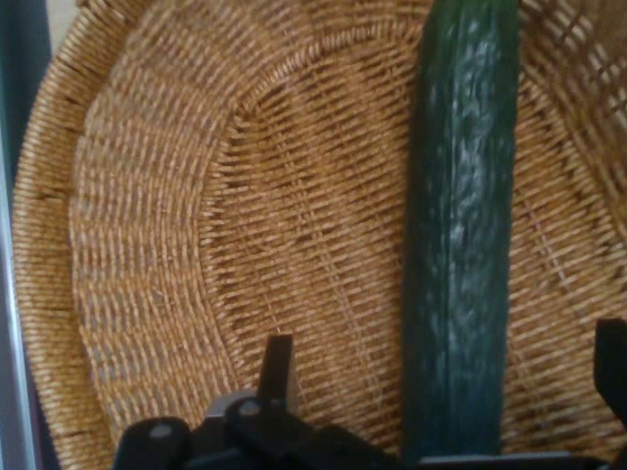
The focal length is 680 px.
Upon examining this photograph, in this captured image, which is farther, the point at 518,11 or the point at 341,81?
the point at 341,81

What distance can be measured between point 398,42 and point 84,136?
13.7 cm

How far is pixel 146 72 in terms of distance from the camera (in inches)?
11.50

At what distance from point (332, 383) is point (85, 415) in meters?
0.099

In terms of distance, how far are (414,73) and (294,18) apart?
58 millimetres

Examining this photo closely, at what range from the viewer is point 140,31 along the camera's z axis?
0.929 feet

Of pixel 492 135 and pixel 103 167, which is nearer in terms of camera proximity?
pixel 492 135

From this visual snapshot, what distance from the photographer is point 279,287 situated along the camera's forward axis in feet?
0.979

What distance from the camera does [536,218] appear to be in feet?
0.855

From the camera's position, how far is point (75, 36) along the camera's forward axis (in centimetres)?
26.7

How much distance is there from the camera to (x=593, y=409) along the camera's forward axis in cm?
25.1

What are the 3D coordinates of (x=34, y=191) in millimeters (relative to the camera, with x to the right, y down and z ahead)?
(-112, -18, 275)

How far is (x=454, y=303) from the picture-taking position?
9.16 inches

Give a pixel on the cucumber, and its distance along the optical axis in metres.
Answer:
(459, 224), 0.234 metres

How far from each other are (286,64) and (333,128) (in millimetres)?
37

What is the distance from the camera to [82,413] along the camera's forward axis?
26.7 centimetres

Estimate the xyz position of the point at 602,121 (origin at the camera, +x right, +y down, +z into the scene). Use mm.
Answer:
(105, -41, 248)

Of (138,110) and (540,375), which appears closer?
(540,375)
